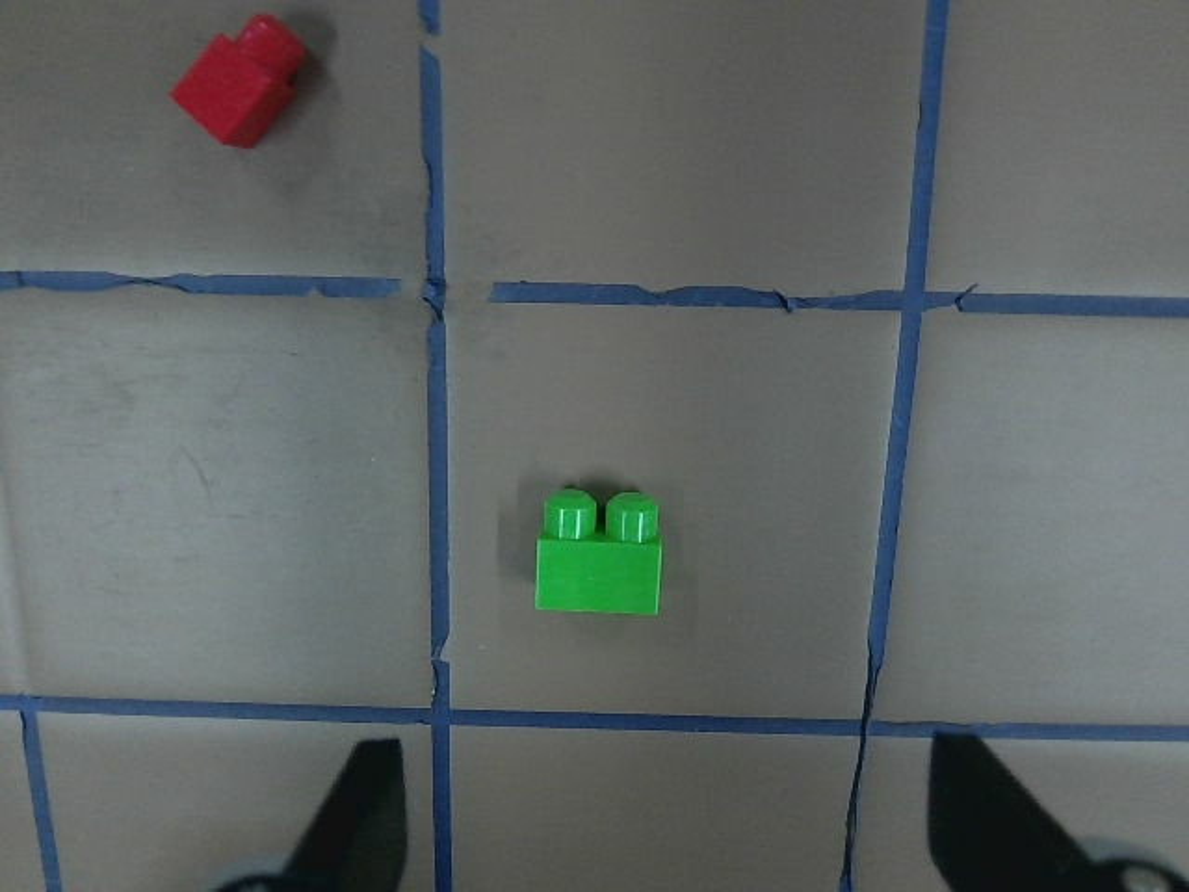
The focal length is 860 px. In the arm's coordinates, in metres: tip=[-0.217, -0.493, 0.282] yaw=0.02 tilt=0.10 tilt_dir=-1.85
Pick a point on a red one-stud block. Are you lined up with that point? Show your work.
Red one-stud block: pixel (233, 91)
Going straight down, the gripper lands at: (639, 452)
Gap right in the image ≈ -0.181 m
Gap up in the image ≈ 0.175 m
Image right, in the arm's axes = (cos(yaw), sin(yaw)) = (cos(0.02), sin(0.02)) = (1.000, 0.020)
Image up, in the arm's axes = (-sin(yaw), cos(yaw)) = (-0.020, 1.000)
Move = gap right · image right + gap up · image up = -0.181 · (1.000, 0.020) + 0.175 · (-0.020, 1.000) = (-0.184, 0.171) m
New position = tip + move = (-0.217, -0.493) + (-0.184, 0.171) = (-0.401, -0.322) m
Length of the move = √((-0.184)² + 0.171²) = 0.251 m
Lined up (within 0.02 m)? 0.251 ≥ 0.02, so no
